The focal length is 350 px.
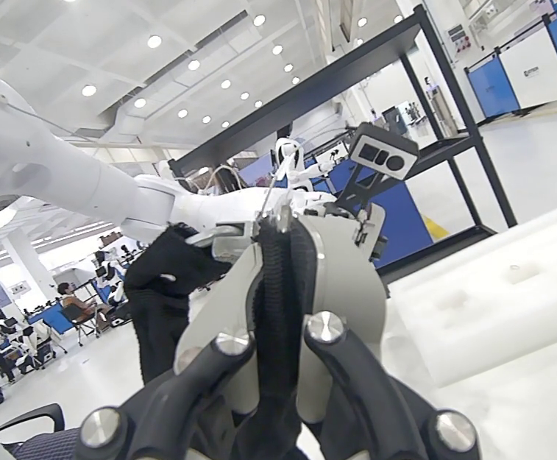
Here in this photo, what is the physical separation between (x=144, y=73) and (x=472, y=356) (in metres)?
6.89

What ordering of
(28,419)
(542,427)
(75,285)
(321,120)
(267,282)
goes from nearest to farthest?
(267,282) → (542,427) → (28,419) → (321,120) → (75,285)

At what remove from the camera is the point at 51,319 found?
5175mm

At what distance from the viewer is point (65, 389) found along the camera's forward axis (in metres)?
3.45

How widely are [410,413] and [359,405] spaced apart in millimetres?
10

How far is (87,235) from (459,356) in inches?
269.48

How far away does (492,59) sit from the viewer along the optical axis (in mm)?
4586

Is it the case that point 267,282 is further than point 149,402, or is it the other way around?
point 267,282

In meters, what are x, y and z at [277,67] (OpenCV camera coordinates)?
(-0.087, -2.964, 6.523)

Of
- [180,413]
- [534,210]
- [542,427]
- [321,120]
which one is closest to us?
[180,413]

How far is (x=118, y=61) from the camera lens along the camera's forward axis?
5538mm

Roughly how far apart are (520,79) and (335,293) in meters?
5.43

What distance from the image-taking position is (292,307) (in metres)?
0.11

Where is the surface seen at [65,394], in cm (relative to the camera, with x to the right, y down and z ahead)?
(-207.4, 159.0, 328.0)

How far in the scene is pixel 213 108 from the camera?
258.06 inches

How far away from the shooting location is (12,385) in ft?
14.84

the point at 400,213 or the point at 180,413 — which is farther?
the point at 400,213

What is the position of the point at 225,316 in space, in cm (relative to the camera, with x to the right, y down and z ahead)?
(-1.5, 2.3, 9.4)

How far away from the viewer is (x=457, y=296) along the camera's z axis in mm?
435

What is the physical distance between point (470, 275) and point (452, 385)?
166 mm

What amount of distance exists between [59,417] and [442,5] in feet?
16.52

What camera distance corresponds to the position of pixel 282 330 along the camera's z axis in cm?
10.8

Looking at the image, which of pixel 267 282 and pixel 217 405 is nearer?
pixel 217 405
